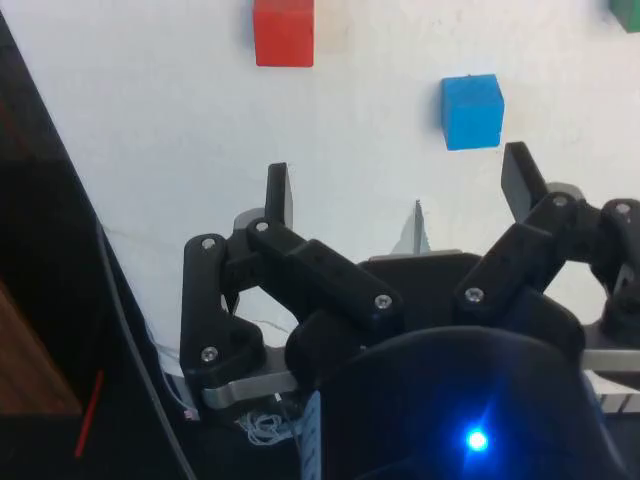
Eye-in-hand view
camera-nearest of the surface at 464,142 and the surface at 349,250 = The surface at 464,142.
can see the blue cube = Yes.
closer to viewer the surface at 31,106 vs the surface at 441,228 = The surface at 441,228.
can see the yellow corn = No.
